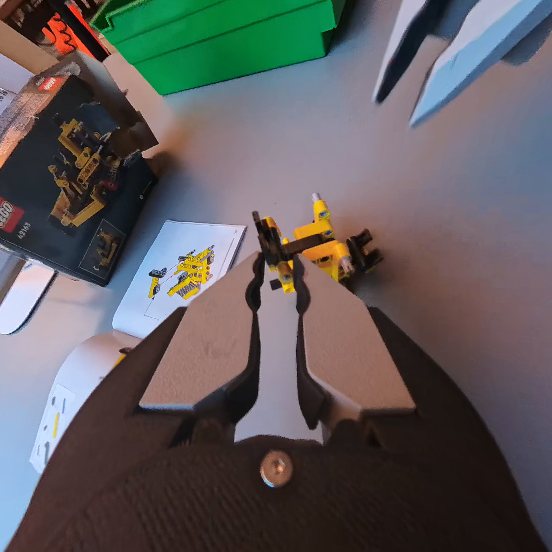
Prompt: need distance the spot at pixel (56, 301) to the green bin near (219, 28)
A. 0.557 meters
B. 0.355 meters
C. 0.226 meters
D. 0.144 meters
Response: B

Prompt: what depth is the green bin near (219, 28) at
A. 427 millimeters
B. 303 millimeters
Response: B

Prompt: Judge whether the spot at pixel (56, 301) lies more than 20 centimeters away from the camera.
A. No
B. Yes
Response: B

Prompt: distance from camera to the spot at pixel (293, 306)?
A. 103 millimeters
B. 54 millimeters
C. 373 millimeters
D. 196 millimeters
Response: D

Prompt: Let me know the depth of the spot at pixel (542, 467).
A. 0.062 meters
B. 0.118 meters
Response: B

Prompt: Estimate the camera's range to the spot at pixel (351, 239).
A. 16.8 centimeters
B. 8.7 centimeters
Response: A

